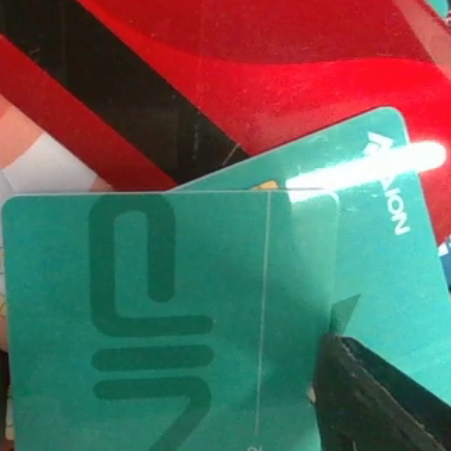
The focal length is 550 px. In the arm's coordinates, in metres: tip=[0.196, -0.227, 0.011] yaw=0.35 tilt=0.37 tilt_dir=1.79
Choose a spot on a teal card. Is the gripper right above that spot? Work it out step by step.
Teal card: at (168, 314)
Spot straight below the gripper: (160, 372)
Offset right in the picture ≈ 0.000 m
Offset up in the picture ≈ 0.013 m
Picture right, in the arm's axes = (cos(yaw), sin(yaw)) = (cos(0.35), sin(0.35)) = (0.939, 0.343)
Picture up, in the arm's axes = (-sin(yaw), cos(yaw)) = (-0.343, 0.939)
Move = offset right × picture right + offset up × picture up = 0.000 × (0.939, 0.343) + 0.013 × (-0.343, 0.939) = (-0.004, 0.012) m
Goal = tip + move = (0.196, -0.227) + (-0.004, 0.012) = (0.192, -0.215) m
Length of the move = √((-0.004)² + 0.012²) = 0.013 m
Lined up (within 0.02 m)? 0.013 < 0.02, so yes
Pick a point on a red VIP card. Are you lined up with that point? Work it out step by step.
Red VIP card: at (186, 28)
Spot straight below the gripper: (160, 372)
Offset right in the picture ≈ 0.003 m
Offset up in the picture ≈ 0.056 m
Picture right, in the arm's axes = (cos(yaw), sin(yaw)) = (cos(0.35), sin(0.35)) = (0.939, 0.343)
Picture up, in the arm's axes = (-sin(yaw), cos(yaw)) = (-0.343, 0.939)
Move = offset right × picture right + offset up × picture up = 0.003 × (0.939, 0.343) + 0.056 × (-0.343, 0.939) = (-0.016, 0.054) m
Goal = tip + move = (0.196, -0.227) + (-0.016, 0.054) = (0.180, -0.173) m
Length of the move = √((-0.016)² + 0.054²) = 0.056 m
Lined up (within 0.02 m)? 0.056 ≥ 0.02, so no
